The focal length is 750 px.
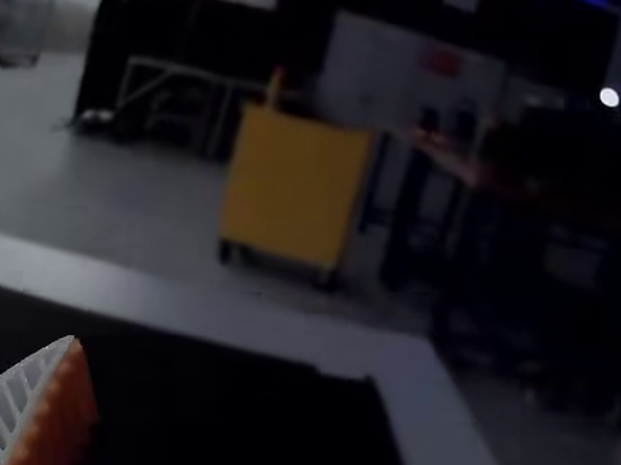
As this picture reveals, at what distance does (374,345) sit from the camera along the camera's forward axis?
3.761 feet

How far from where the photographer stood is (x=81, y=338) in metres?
0.861

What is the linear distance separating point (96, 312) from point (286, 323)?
0.310m

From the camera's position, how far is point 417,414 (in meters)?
0.907

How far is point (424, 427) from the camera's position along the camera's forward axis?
34.41 inches

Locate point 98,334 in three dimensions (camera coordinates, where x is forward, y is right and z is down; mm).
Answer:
(886, -266, 126)

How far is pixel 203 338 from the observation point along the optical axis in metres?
0.977

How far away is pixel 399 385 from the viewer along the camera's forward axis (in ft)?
3.258

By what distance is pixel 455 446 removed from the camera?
0.836 meters

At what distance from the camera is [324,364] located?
100.6 cm

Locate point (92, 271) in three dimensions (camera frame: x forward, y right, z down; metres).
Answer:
(1.128, -0.344, 0.060)

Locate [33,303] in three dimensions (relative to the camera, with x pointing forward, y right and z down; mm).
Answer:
(919, -370, 92)

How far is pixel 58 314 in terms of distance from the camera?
91.1 cm

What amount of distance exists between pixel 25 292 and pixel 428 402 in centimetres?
56.6

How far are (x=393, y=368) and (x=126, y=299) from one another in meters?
0.398
